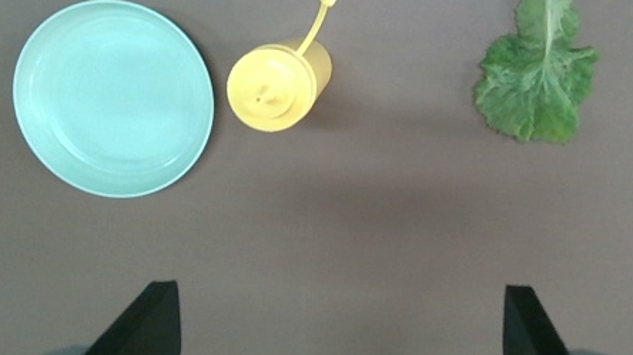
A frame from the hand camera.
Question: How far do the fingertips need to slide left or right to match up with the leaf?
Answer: right by 16.4 centimeters

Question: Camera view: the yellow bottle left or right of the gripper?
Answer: left

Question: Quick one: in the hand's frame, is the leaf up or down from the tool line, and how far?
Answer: up by 2.8 centimeters

